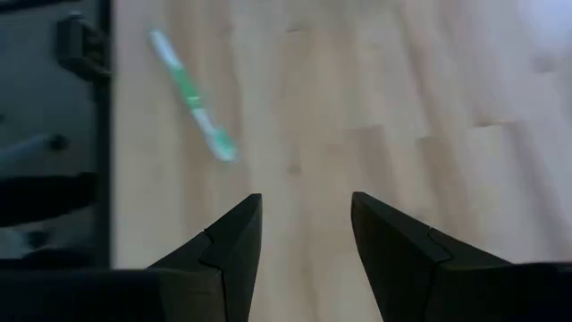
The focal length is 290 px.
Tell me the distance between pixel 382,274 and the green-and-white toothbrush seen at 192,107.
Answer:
26.2 cm
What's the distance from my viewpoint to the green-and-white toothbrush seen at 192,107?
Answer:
30.1 cm
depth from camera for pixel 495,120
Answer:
27.8 cm
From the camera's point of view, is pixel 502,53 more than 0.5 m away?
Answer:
No
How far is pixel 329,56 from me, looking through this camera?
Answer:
30.9 cm
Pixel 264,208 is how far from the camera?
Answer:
27.6 cm
